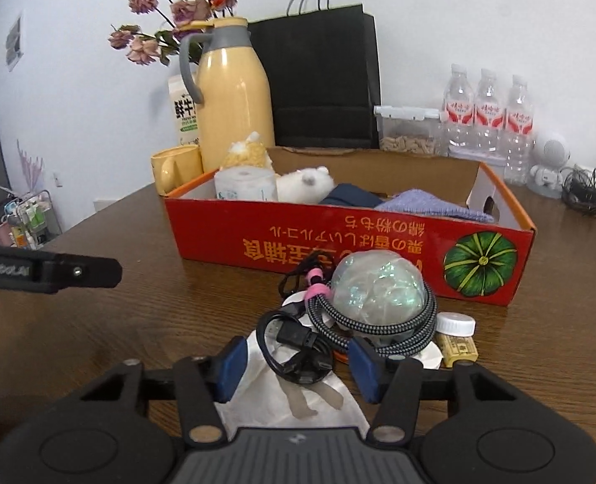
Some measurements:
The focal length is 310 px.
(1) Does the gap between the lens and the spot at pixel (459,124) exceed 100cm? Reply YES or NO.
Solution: NO.
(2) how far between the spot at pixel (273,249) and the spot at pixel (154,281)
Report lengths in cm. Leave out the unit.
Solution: 12.8
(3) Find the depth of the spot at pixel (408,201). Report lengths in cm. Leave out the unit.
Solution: 27.8
